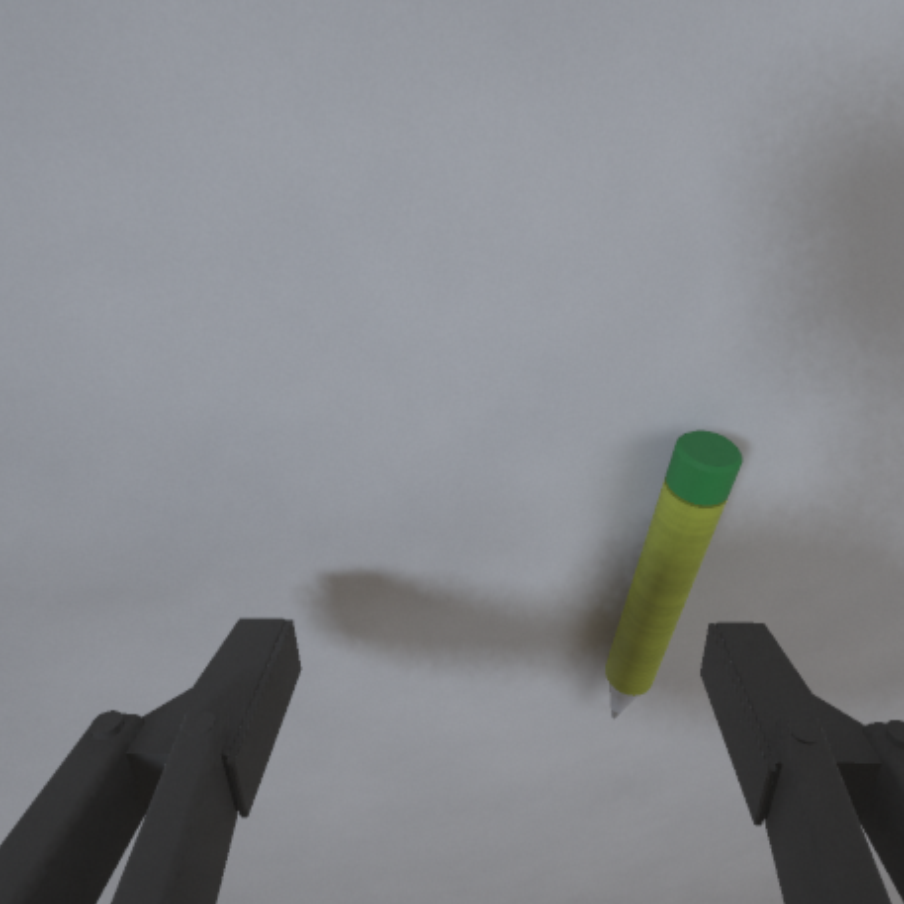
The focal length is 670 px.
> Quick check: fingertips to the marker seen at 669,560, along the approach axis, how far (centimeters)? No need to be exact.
3 centimeters.
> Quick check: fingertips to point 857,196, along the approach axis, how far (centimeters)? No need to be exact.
3 centimeters.
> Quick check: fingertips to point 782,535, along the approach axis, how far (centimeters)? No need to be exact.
5 centimeters.
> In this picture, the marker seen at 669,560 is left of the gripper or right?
Right.
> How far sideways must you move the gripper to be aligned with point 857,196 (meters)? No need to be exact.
Right: 0.06 meters.
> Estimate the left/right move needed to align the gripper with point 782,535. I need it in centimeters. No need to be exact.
Right: 8 centimeters.
